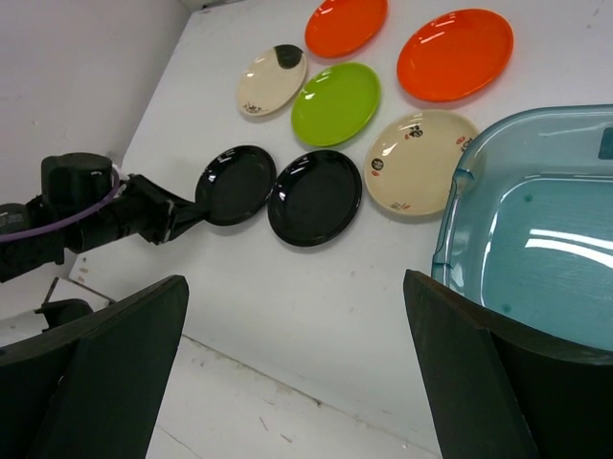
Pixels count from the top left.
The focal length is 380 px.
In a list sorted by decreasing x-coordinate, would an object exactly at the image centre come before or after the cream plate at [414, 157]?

After

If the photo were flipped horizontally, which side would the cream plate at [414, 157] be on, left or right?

Left

